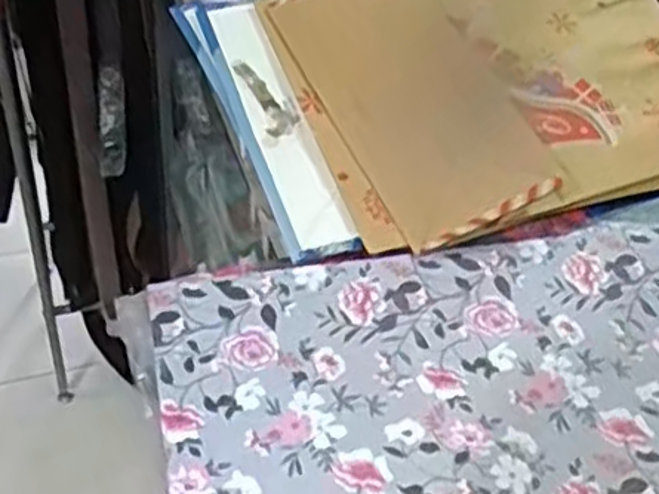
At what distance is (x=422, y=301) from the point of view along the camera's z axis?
1.916 feet

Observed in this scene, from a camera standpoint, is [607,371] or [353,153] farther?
[353,153]

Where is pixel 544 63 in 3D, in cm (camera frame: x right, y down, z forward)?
(17.1, -14.6, 71.7)

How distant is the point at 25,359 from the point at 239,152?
4.387 ft

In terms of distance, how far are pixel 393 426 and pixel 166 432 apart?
126mm

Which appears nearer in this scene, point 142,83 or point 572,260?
point 572,260

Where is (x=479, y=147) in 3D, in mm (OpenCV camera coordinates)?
(109, -72, 660)

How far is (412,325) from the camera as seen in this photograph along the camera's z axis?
1.876 ft

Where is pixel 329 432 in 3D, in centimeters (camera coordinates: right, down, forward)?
(0.0, 10.3, 51.2)

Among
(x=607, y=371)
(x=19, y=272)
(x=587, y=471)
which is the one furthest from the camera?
(x=19, y=272)

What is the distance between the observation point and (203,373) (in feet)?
1.757

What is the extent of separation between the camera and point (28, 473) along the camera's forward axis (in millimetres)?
1708

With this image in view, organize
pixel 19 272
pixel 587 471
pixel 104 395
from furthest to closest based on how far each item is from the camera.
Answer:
pixel 19 272 → pixel 104 395 → pixel 587 471

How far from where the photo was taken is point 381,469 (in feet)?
1.624

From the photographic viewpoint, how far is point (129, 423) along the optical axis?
5.751 ft

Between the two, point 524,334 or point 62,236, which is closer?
point 524,334

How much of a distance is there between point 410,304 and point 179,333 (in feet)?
0.477

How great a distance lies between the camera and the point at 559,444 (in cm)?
51.3

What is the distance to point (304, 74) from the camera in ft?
2.221

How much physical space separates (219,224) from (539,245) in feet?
2.079

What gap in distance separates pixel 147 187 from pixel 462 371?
41.46 inches

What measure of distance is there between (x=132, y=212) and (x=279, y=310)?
1.037 metres

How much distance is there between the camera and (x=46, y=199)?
1865mm
